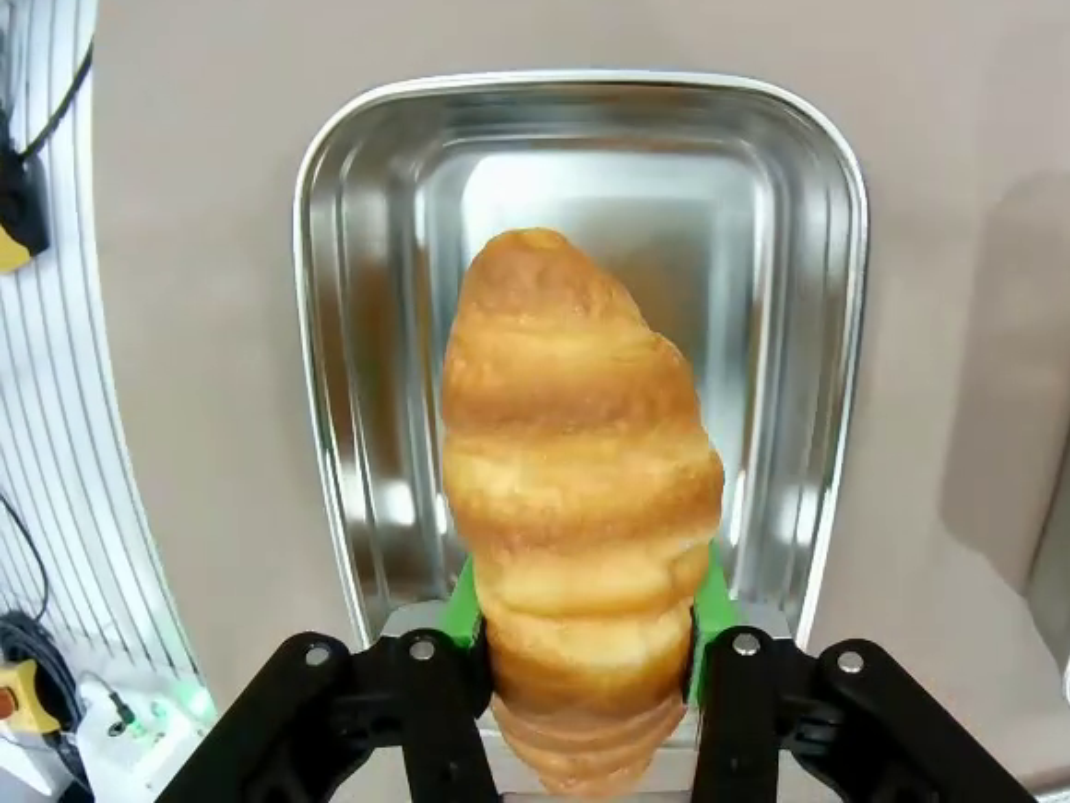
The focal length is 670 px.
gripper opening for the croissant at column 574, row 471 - 5cm.
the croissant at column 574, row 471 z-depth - 10cm.
